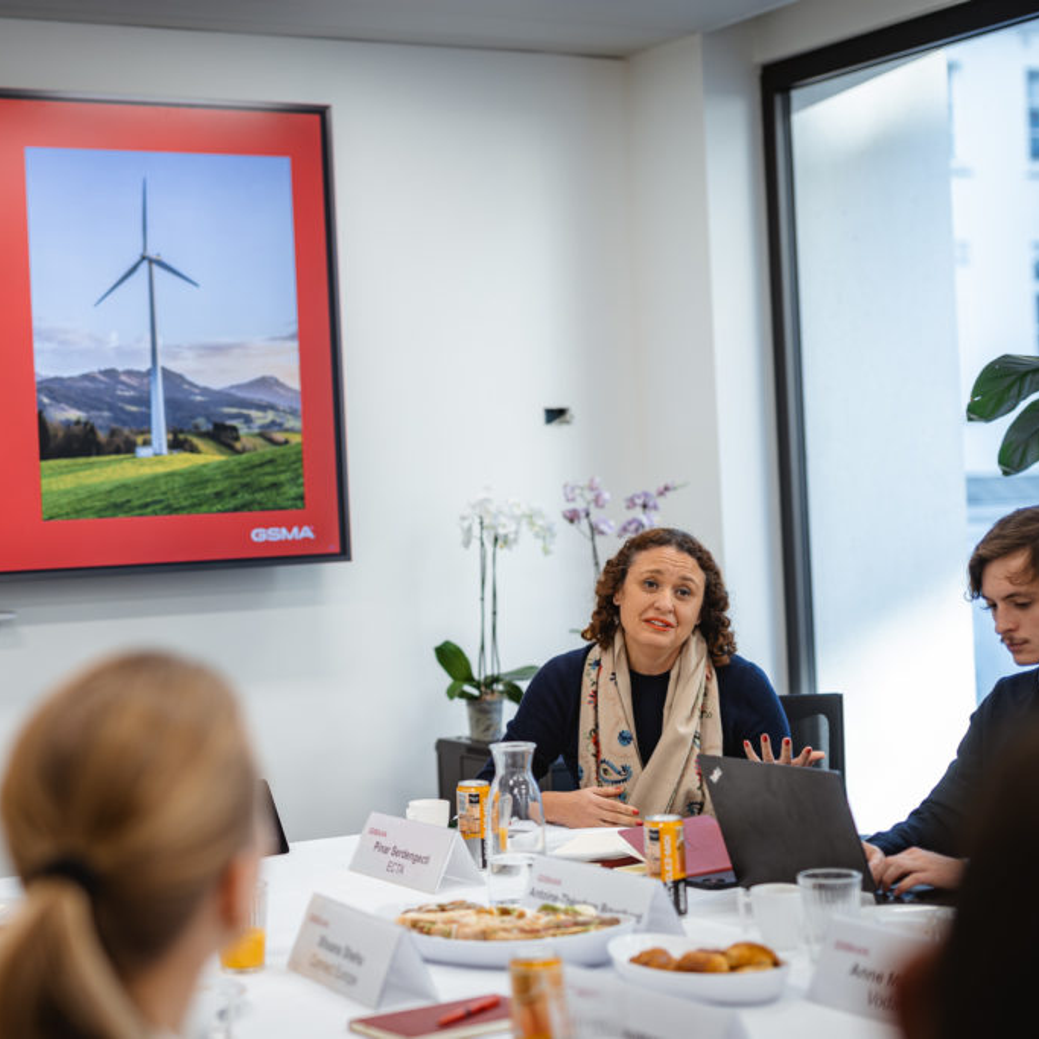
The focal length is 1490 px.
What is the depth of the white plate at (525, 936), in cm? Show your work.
Edge pixels: (394, 920), (628, 928)
True span ≈ 31.7 cm
Apparent span = √((628 - 394)² + (928 - 920)²) = 234 px
Depth = focal length · true span / apparent span = 1490 · 31.7 / 234 = 201.9 cm
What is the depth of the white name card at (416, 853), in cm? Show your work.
Edge pixels: (352, 854), (482, 883)
True span ≈ 23.8 cm
Apparent span = √((482 - 352)² + (883 - 854)²) = 133 px
Depth = focal length · true span / apparent span = 1490 · 23.8 / 133 = 266.6 cm
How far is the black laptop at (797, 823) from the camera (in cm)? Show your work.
Edge pixels: (704, 757), (872, 888)
True span ≈ 32.5 cm
Apparent span = √((872 - 704)² + (888 - 757)²) = 213 px
Depth = focal length · true span / apparent span = 1490 · 32.5 / 213 = 227.3 cm
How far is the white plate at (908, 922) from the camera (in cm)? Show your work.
Edge pixels: (862, 915), (951, 919)
True span ≈ 12.3 cm
Apparent span = √((951 - 862)² + (919 - 915)²) = 89 px
Depth = focal length · true span / apparent span = 1490 · 12.3 / 89 = 205.9 cm
